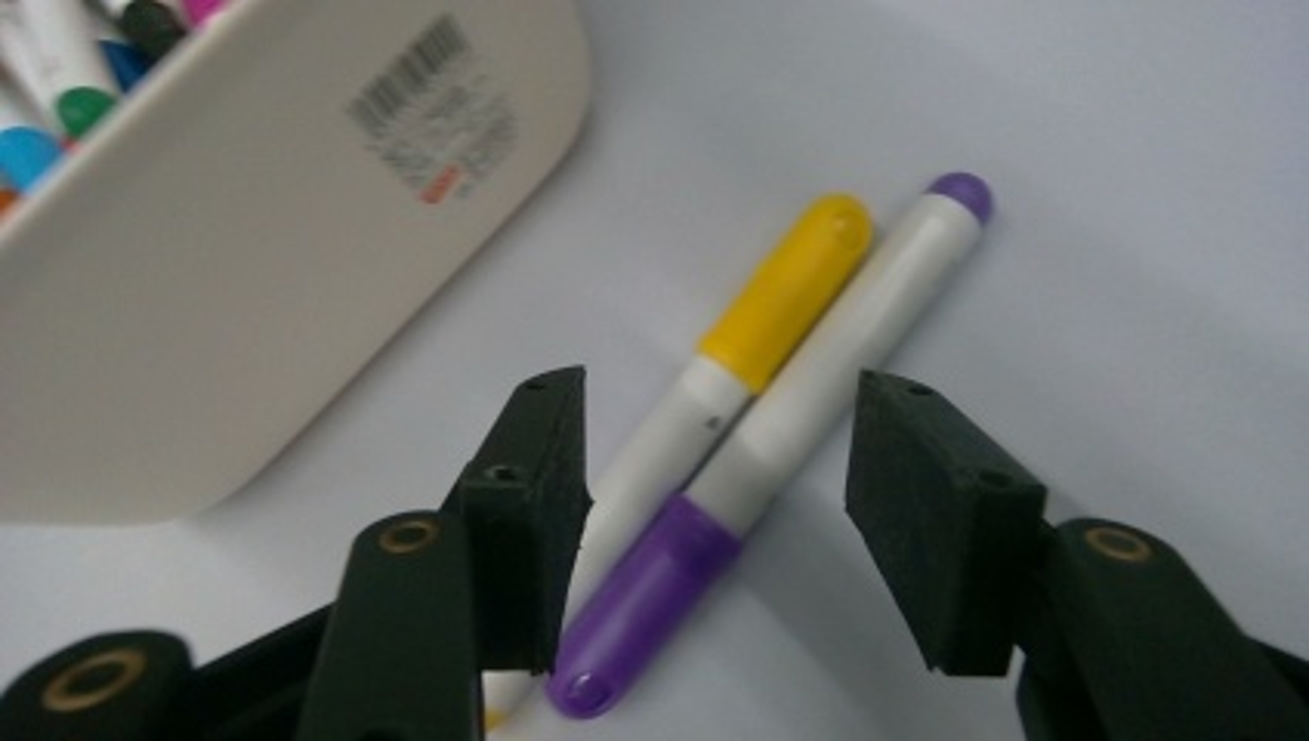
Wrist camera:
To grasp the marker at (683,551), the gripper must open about 14 mm.
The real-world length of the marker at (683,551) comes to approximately 134 mm.
